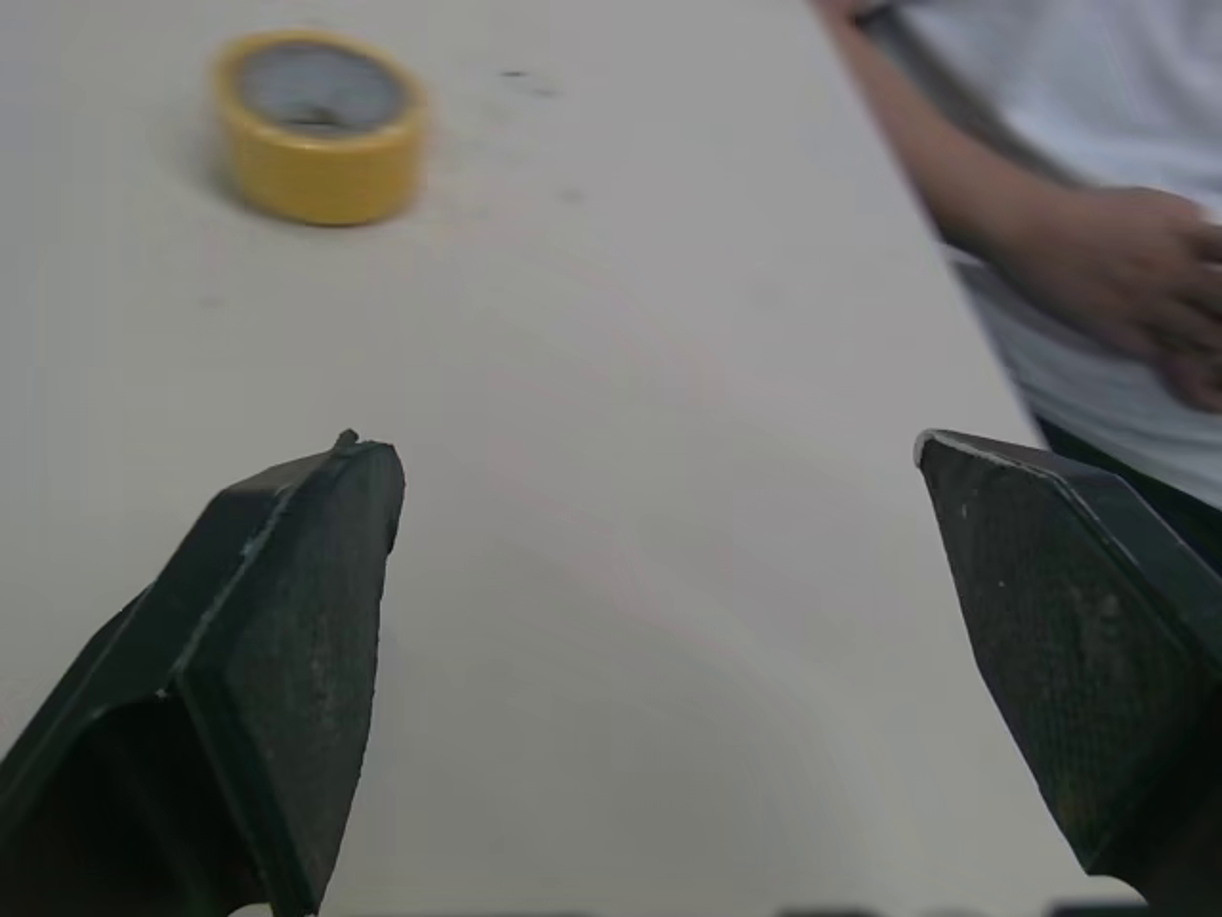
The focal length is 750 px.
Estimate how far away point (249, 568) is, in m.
0.061
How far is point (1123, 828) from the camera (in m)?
0.063
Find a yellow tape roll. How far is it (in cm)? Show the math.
Location: (325, 119)
Opposite edges: (224, 127), (426, 127)
Apparent span = 426 - 224 = 202 px
Real span ≈ 4.6 cm
Distance = focal length · real span / apparent span = 750 · 4.6 / 202 = 17.1 cm
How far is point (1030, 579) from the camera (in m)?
0.074
